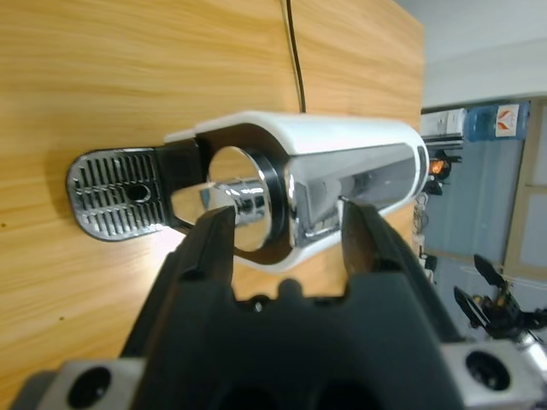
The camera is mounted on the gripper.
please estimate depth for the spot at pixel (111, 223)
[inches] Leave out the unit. 9.2
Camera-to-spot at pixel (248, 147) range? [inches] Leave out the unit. 6.1
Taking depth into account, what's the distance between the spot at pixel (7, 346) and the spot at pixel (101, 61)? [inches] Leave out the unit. 10.5
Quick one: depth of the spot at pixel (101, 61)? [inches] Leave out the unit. 9.1
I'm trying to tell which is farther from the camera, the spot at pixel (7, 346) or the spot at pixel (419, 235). spot at pixel (419, 235)
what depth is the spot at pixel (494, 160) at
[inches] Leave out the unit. 79.9
